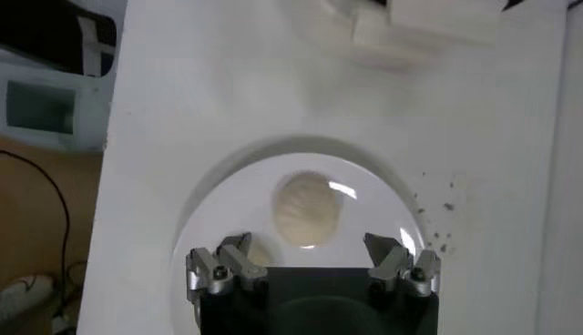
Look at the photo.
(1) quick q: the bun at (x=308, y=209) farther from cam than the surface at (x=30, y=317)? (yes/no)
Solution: No
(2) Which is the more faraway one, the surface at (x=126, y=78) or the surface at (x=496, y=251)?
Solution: The surface at (x=496, y=251)
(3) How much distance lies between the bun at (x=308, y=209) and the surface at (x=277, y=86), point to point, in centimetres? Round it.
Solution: Around 16 centimetres
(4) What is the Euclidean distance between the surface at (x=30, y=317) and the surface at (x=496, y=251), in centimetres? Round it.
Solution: Around 135 centimetres
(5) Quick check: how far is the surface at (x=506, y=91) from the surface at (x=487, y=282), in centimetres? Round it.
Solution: Around 27 centimetres
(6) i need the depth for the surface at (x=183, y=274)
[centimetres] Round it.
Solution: Around 34 centimetres
